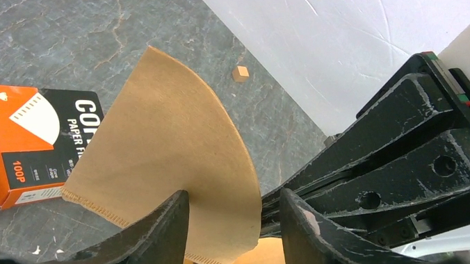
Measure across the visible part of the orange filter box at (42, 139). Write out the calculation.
Actual span ≈ 14.0 cm
Endpoints: (31, 87), (55, 197)
Span in the image = sqrt((55 - 31)^2 + (197 - 87)^2) = 113 px
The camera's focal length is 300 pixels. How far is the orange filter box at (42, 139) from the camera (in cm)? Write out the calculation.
Depth = focal length * actual span / span in the image = 300 * 14.0 / 113 = 37.2 cm
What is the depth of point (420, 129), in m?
0.122
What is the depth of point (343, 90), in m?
0.731
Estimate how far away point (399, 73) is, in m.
0.137
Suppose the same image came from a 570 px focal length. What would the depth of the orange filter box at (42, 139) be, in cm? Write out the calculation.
Depth = focal length * actual span / span in the image = 570 * 14.0 / 113 = 70.6 cm
